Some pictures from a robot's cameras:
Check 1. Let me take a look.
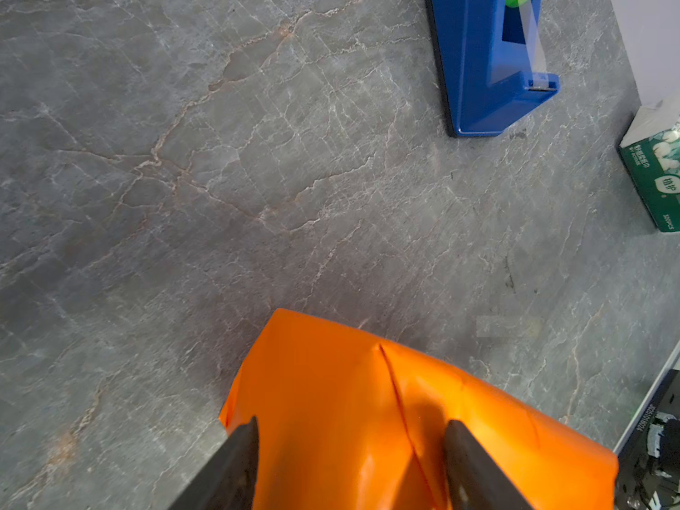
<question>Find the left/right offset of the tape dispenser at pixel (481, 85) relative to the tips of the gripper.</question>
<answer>Right 11.2 cm.</answer>
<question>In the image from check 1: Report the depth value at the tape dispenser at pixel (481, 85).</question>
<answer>23.9 cm.</answer>
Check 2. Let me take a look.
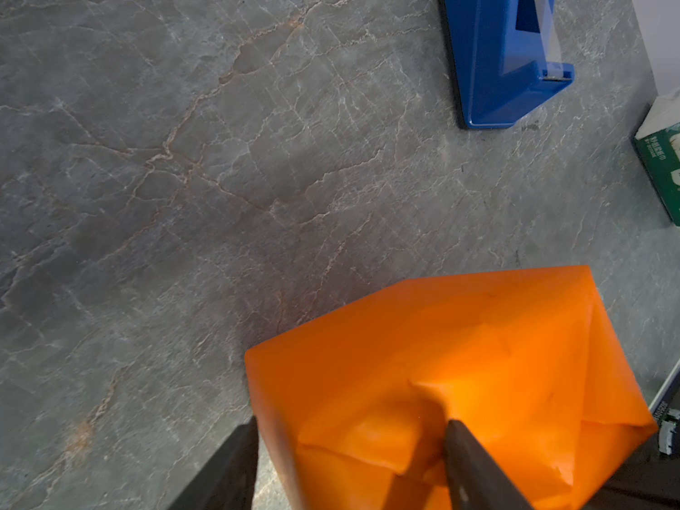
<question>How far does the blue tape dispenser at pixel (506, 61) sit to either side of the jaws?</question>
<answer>Right 12.4 cm.</answer>
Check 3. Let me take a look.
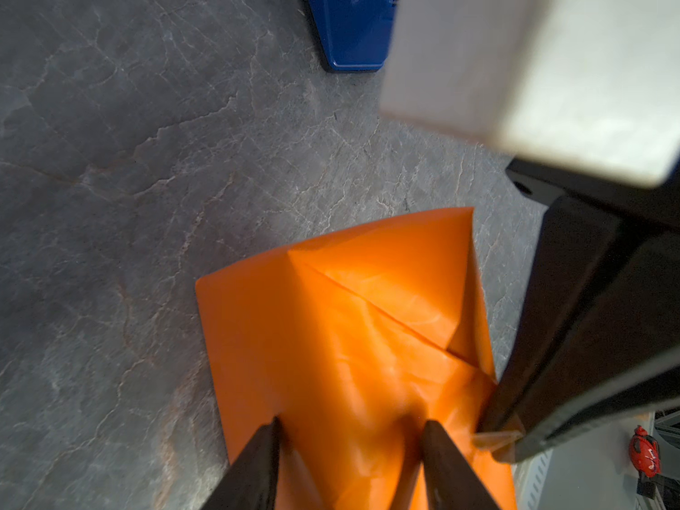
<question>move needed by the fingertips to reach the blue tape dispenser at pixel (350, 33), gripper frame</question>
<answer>Right 0.8 cm; up 13.0 cm; forward 20.8 cm.</answer>
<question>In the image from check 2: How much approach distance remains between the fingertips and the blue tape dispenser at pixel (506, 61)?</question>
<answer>20.5 cm.</answer>
